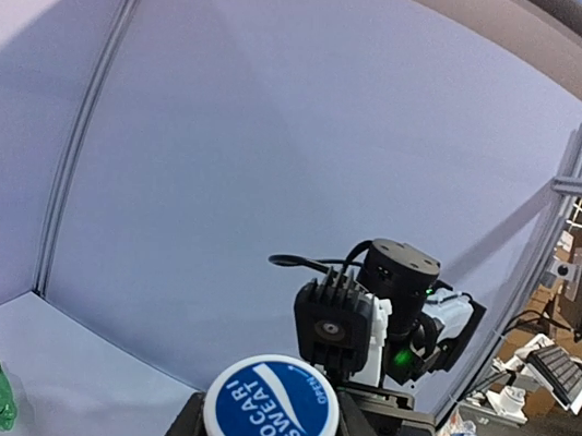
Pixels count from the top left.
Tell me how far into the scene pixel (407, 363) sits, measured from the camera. About 30.1cm from the camera.
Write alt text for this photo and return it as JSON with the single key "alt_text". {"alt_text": "Wrist-camera view of a gripper holding an item with a round blue and white lid, with black robot hardware and pale panel walls behind it."}
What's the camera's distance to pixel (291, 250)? 73.1cm or so.
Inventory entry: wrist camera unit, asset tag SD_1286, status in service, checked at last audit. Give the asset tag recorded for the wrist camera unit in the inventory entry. SD_1286
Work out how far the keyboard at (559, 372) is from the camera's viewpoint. I'd estimate 60.6cm.
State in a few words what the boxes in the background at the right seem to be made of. Brown cardboard
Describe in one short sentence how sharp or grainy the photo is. The photo is somewhat soft and grainy, with little fine detail in the background.
